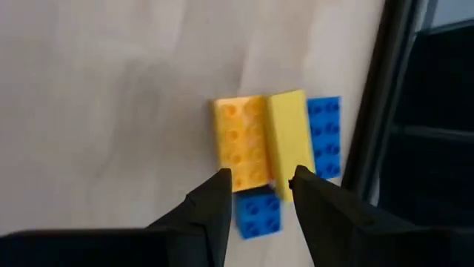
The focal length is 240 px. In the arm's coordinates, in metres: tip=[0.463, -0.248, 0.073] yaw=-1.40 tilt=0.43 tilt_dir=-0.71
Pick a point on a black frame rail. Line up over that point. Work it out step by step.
Black frame rail: at (371, 111)
Where the gripper would land: (228, 156)
Gap right in the picture ≈ 0.125 m
Gap up in the picture ≈ 0.029 m
Picture right, in the arm's axes = (cos(yaw), sin(yaw)) = (cos(-1.40), sin(-1.40)) = (0.170, -0.985)
Picture up, in the arm's axes = (-sin(yaw), cos(yaw)) = (0.985, 0.170)
Move = gap right × picture right + gap up × picture up = 0.125 × (0.170, -0.985) + 0.029 × (0.985, 0.170) = (0.050, -0.118) m
Goal = tip + move = (0.463, -0.248) + (0.050, -0.118) = (0.513, -0.366) m
Length of the move = √(0.050² + (-0.118)²) = 0.128 m
Lined up already (within 0.02 m)? 0.128 ≥ 0.02, so no
